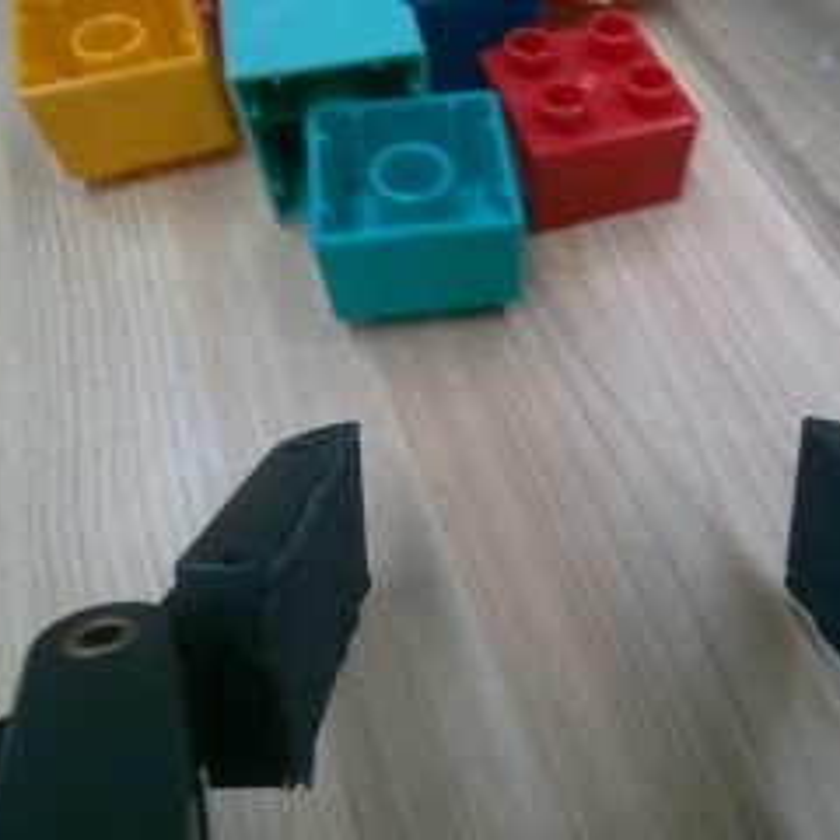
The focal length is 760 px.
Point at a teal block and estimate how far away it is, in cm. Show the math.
Location: (418, 201)
Edge pixels: (406, 98), (426, 314)
Span in the image = √((426 - 406)² + (314 - 98)²) = 217 px
Actual span ≈ 3.6 cm
Depth = focal length × actual span / span in the image = 760 × 3.6 / 217 = 12.6 cm
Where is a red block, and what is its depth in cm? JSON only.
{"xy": [603, 117], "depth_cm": 13.3}
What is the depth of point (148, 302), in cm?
13.5
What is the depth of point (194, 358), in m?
0.128
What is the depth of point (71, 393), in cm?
12.5
